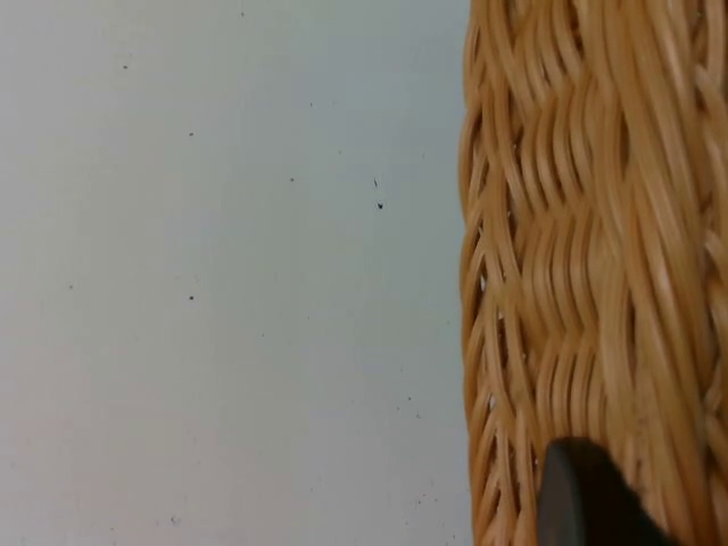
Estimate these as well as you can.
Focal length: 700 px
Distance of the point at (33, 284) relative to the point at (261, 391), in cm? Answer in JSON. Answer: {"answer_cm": 9.1}
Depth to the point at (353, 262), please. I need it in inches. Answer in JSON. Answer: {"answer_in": 12.0}
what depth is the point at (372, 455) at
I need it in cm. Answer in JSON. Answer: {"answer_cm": 29.8}
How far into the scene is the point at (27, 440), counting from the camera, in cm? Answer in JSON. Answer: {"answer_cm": 23.6}
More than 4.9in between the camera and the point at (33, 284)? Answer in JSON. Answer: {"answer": true}
